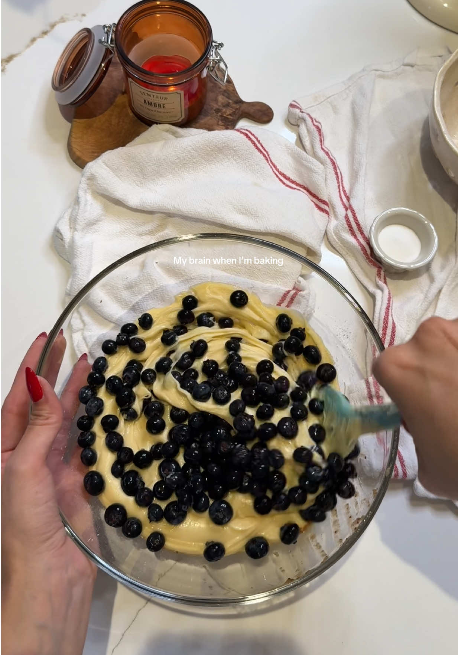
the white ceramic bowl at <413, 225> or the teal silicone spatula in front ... the teal silicone spatula
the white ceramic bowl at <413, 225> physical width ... 2.3 in
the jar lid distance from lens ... 24.1 in
